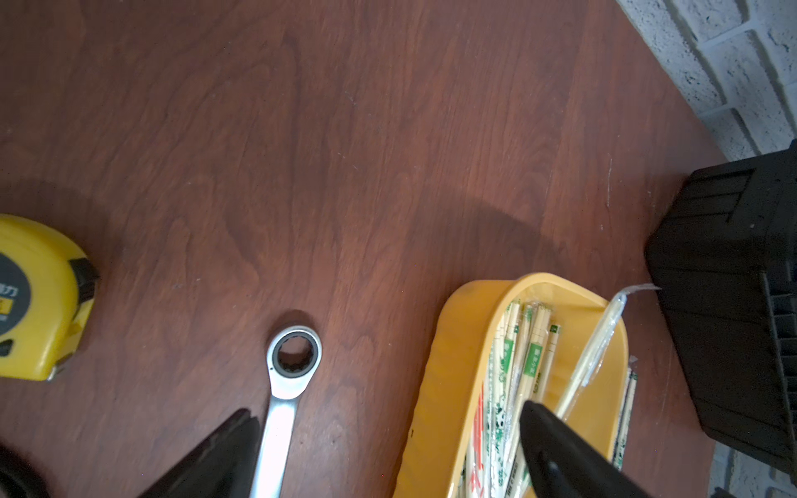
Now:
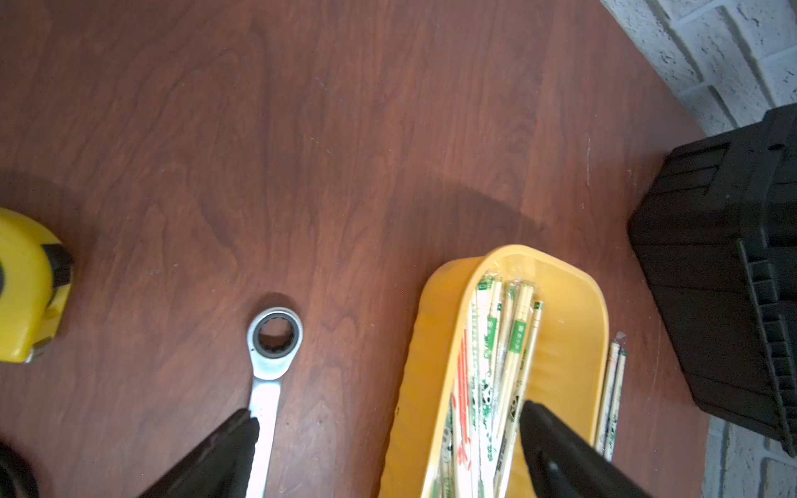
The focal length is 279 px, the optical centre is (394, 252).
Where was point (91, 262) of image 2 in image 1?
[114, 274]
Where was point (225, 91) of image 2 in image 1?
[255, 103]
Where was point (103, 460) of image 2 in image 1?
[118, 476]
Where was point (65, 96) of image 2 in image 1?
[96, 105]
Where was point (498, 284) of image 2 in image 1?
[516, 306]
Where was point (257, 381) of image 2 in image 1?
[274, 400]
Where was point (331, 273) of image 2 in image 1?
[351, 291]
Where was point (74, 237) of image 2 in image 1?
[99, 250]
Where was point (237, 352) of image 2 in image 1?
[255, 369]
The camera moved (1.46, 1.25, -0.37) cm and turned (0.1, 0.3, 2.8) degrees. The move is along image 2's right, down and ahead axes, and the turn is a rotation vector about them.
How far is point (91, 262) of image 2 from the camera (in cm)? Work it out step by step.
Match in image 1: (114, 274)
Lens distortion: small
With the camera's turn undone = (114, 274) rotated by (-0.1, -0.3, -2.8) degrees = (112, 288)
Disparity in y = 288 - 262 = 26 px
Pixels from centre = 288 - 252 = 36 px
Depth = (focal length × move down - pixels from centre × move ahead) / disparity = (279 × 1.25 - 36 × (-0.37)) / 26 = (348.75 - (-13.32)) / 26 = 362.07 / 26 = 13.9 cm
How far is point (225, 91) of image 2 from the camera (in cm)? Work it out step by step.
Match in image 1: (255, 103)
Lens distortion: small, but non-square pixels can throw off triangulation
Estimated depth ≈ 16.3 cm
